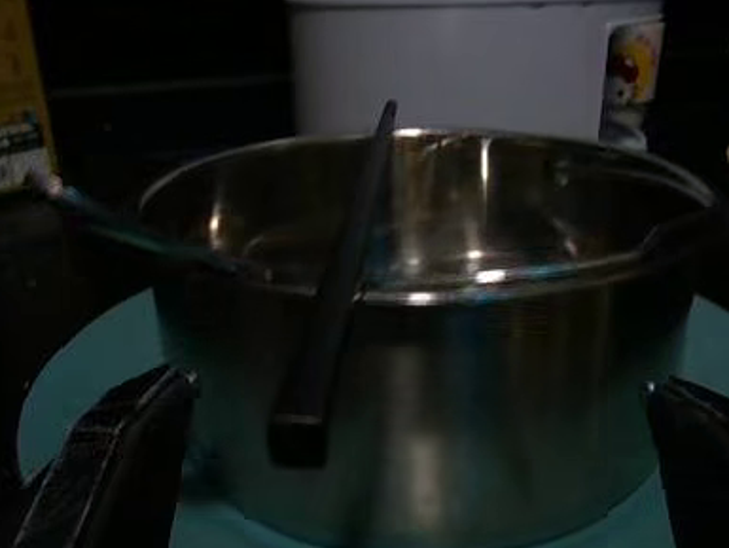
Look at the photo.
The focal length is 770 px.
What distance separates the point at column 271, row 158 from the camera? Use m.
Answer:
~0.258 m
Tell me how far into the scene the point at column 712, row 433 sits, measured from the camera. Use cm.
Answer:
~9.0 cm
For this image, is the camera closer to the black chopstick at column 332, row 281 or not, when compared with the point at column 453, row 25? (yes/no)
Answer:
Yes
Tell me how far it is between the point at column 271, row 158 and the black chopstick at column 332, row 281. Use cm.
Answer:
~13.7 cm
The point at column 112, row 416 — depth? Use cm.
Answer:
~8.9 cm
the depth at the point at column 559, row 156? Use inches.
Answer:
~9.7 in
